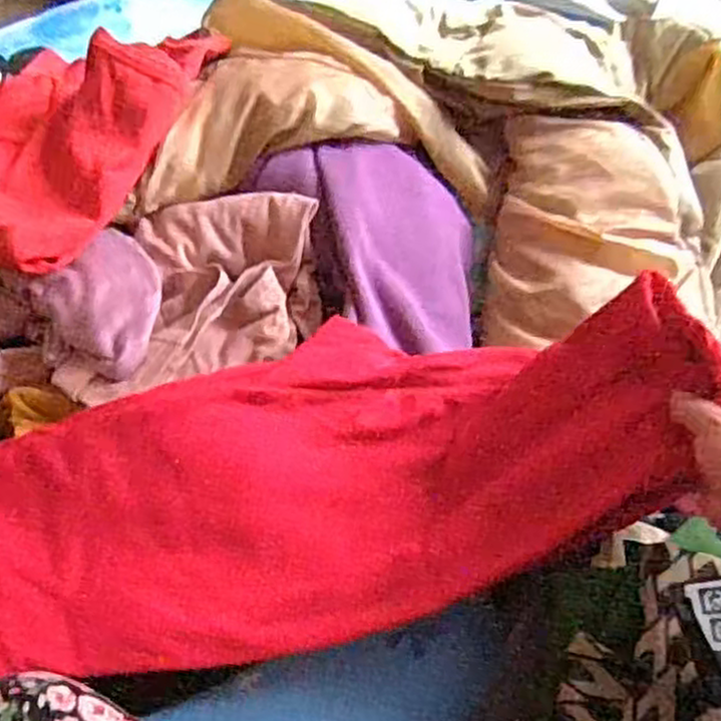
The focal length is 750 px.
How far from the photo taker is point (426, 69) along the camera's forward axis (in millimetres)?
748

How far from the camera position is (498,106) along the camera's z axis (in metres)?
0.737

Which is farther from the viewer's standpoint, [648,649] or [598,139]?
[598,139]

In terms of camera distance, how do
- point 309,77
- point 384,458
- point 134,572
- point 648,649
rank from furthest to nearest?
1. point 309,77
2. point 384,458
3. point 134,572
4. point 648,649

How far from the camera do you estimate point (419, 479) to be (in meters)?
0.603

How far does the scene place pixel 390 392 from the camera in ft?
2.076

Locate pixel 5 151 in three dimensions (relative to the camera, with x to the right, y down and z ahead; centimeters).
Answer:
(-32.8, -18.5, 70.5)

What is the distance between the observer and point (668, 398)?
0.542 metres

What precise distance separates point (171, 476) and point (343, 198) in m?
0.296

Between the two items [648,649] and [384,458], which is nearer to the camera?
[648,649]

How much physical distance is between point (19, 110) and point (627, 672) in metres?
0.715

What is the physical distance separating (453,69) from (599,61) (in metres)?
0.166

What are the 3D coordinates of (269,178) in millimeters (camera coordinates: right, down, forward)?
(-87, -157, 714)

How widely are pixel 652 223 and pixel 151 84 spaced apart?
468 mm

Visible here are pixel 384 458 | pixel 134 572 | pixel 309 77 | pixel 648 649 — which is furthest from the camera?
pixel 309 77

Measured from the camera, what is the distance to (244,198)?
27.48 inches

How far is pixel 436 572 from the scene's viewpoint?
1.904 ft

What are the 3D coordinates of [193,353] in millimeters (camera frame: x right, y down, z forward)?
(-147, -2, 648)

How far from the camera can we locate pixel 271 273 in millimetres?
672

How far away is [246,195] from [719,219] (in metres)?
0.442

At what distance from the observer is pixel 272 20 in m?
0.779

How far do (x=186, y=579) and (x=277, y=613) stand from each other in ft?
0.252

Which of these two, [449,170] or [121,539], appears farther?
[449,170]
